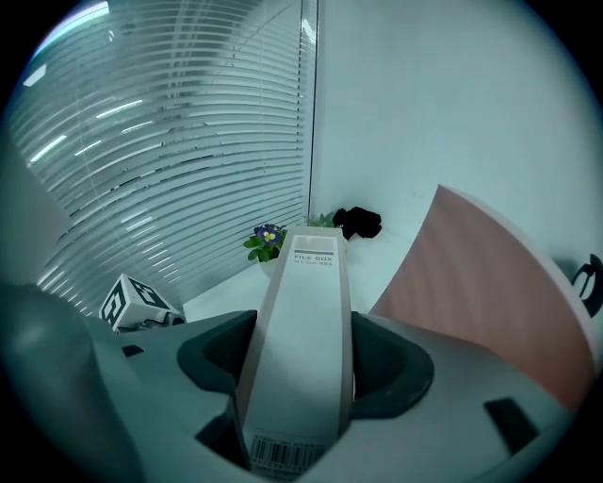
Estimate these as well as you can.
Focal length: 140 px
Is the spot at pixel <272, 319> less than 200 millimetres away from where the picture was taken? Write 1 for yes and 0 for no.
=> 1
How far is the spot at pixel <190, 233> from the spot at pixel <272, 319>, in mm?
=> Straight line: 340 millimetres.
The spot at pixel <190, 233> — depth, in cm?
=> Looks like 29.4 centimetres.
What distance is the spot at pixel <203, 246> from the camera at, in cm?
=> Roughly 32.9 centimetres from the viewpoint.
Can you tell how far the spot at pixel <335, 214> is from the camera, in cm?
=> About 64.6 centimetres from the camera.
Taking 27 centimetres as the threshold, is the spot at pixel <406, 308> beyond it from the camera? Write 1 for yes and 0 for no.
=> 0
